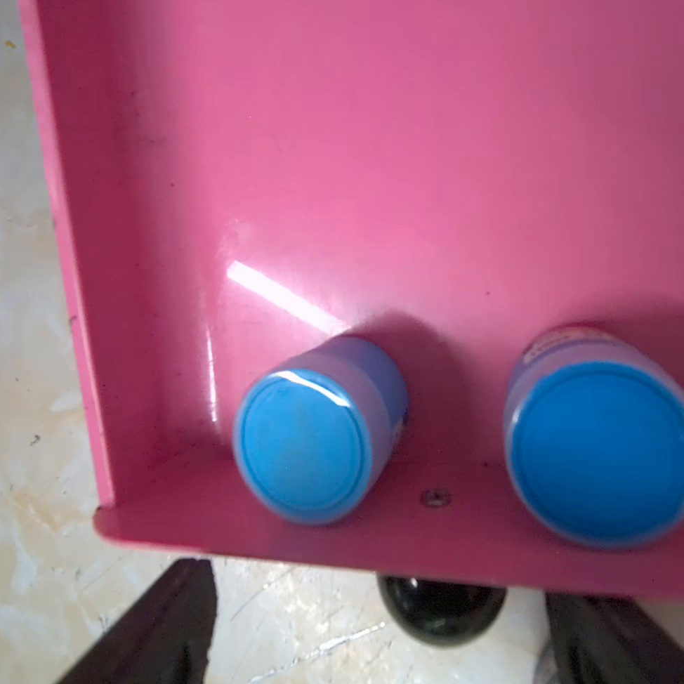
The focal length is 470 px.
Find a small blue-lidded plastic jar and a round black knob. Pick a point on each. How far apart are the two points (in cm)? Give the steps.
Small blue-lidded plastic jar: pixel (320, 416), depth ≈ 9.7 cm
Round black knob: pixel (446, 613), depth ≈ 10.2 cm
Gap in the image plane ≈ 4.9 cm
Depth gap = 10.2 - 9.7 = 0.5 cm
Distance = √(gap in the image plane² + depth gap²) = √(4.9² + 0.5²) = 4.9 cm
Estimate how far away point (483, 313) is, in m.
0.117
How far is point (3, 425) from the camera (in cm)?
21.1
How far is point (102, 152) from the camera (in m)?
0.117
